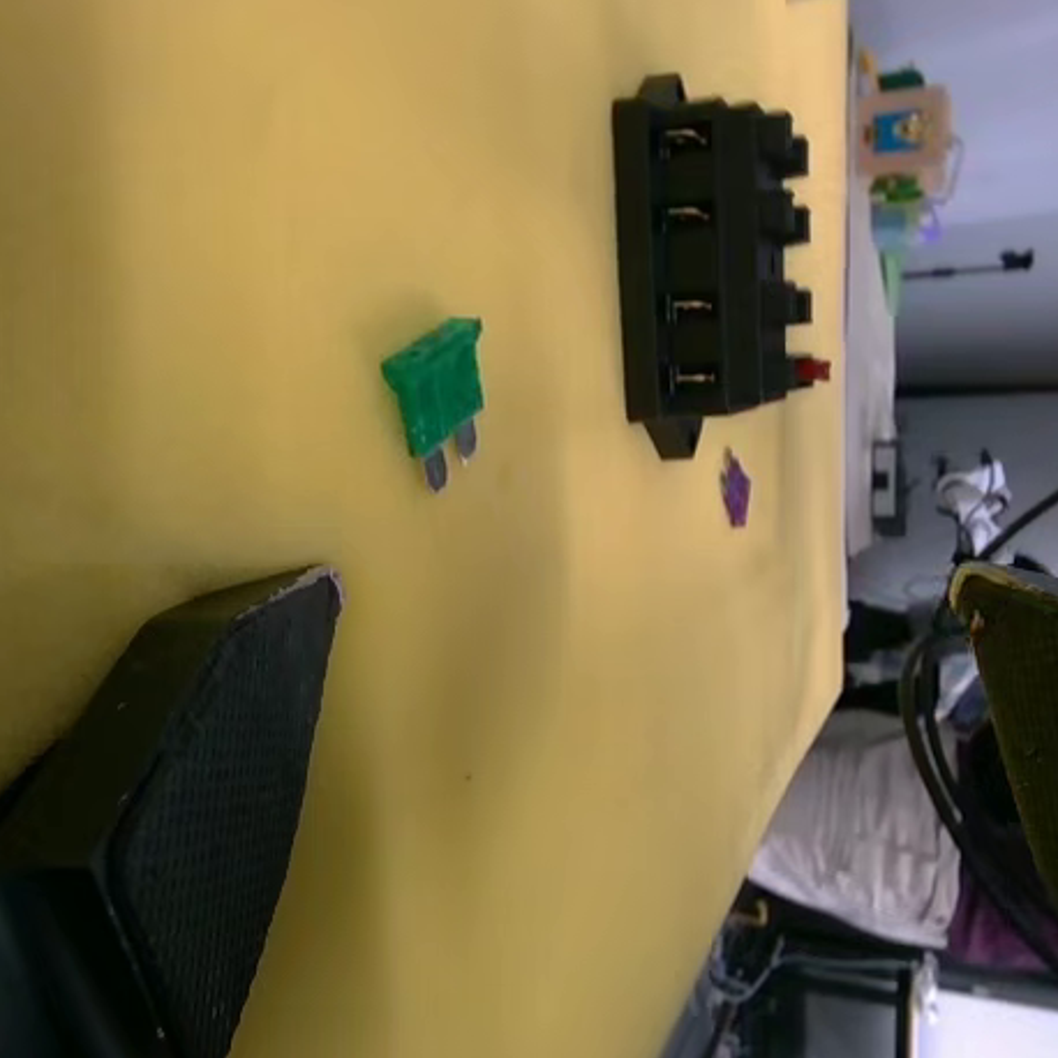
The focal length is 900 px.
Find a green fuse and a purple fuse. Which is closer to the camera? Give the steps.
Green fuse: pixel (433, 375), depth ≈ 11.5 cm
Purple fuse: pixel (735, 481), depth ≈ 28.0 cm
Comparison: 11.5 < 28.0
Closer to the camera: green fuse
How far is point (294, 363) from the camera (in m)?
0.097
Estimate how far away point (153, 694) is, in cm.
6.6
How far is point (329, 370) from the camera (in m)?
0.102
